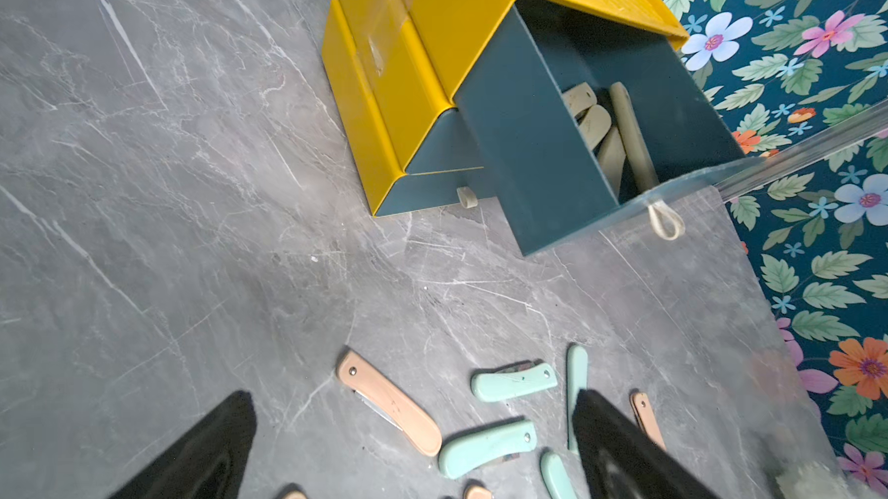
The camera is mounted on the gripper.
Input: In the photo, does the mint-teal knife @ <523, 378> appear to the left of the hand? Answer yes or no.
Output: no
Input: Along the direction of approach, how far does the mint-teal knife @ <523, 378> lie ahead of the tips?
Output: ~15.3 centimetres
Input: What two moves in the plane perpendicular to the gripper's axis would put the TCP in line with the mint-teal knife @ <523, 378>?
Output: right by 9.7 centimetres, then down by 18.0 centimetres
